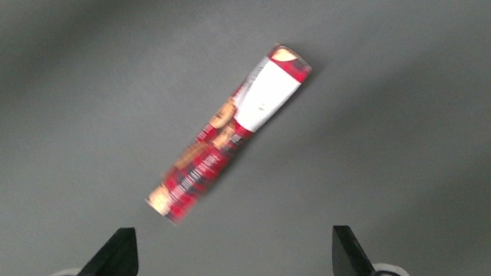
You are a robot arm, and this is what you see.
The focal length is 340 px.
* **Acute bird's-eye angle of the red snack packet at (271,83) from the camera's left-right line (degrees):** 50 deg
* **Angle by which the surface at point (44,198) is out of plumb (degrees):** 90 deg
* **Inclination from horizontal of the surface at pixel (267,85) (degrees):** 13 deg
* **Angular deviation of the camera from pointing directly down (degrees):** 13 deg
